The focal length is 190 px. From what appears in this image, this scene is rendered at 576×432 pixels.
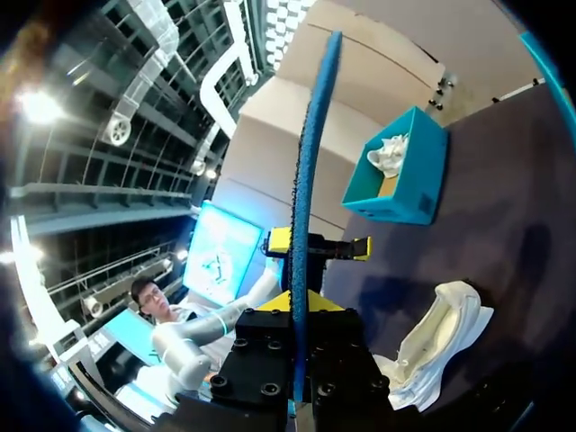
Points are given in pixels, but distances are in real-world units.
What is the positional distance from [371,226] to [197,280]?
1877mm

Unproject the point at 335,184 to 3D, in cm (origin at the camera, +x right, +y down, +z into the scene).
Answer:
(33.8, -36.7, 181.4)

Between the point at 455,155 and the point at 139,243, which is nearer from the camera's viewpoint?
the point at 455,155

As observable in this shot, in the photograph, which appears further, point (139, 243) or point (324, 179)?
point (139, 243)

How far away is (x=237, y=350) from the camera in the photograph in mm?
60

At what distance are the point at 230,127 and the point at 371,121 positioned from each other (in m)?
5.166

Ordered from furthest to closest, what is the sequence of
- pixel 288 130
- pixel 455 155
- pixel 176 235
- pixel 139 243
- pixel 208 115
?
pixel 176 235, pixel 208 115, pixel 139 243, pixel 288 130, pixel 455 155

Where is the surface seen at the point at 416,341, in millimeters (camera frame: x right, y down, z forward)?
(179, 186, 210)

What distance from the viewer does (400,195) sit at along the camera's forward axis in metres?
0.375

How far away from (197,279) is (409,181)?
2098mm

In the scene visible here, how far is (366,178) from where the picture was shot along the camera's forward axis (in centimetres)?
74.4

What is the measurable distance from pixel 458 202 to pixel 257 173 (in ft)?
5.834

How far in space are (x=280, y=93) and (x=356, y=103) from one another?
0.869 metres

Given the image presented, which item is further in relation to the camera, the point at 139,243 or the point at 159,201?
the point at 159,201

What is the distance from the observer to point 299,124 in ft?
5.304

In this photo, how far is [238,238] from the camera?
5.623ft

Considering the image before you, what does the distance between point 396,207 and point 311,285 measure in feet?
0.915

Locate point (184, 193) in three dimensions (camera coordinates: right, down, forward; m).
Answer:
(-4.394, -1.073, 6.134)

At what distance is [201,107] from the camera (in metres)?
4.513

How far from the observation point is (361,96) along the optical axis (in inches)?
68.28

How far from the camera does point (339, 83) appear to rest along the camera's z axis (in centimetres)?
167.2

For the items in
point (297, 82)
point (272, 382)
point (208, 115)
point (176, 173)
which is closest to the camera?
point (272, 382)

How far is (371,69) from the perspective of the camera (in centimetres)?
148.2
